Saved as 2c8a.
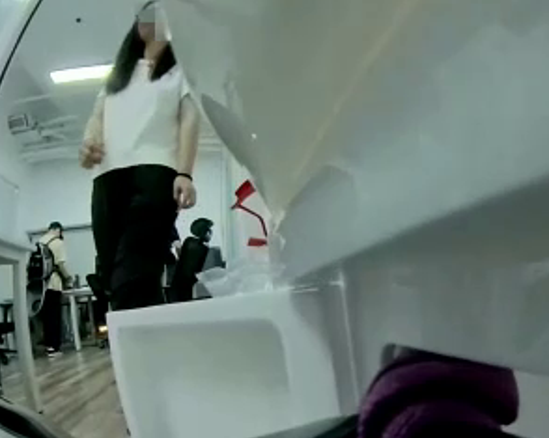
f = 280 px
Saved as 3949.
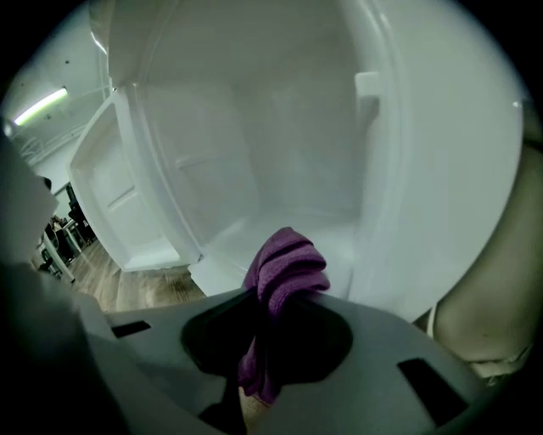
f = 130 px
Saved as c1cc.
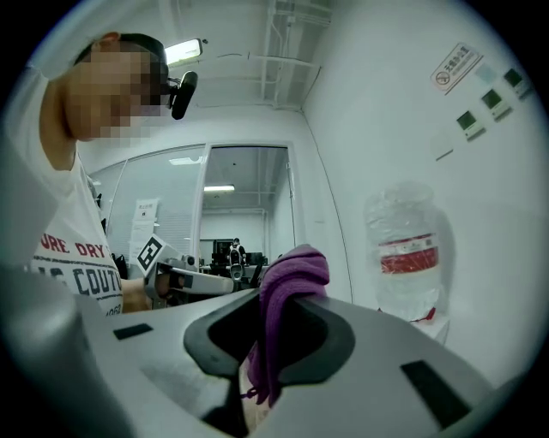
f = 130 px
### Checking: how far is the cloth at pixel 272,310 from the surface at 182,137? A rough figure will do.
1905 millimetres

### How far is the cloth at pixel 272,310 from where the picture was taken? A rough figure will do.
91 millimetres

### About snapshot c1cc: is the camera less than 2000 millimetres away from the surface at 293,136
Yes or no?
yes

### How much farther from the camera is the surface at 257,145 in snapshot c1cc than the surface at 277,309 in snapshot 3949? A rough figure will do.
1218 millimetres

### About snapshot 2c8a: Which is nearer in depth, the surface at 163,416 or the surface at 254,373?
the surface at 254,373

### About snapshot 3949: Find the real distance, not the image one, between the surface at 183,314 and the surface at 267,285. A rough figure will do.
62 millimetres

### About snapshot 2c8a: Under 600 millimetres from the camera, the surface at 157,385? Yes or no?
yes

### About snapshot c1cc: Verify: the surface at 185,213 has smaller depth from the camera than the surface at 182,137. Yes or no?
yes

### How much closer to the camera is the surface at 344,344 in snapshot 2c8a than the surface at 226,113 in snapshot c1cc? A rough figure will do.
1248 millimetres

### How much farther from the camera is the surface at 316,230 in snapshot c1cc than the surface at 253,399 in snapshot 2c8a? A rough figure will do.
897 millimetres

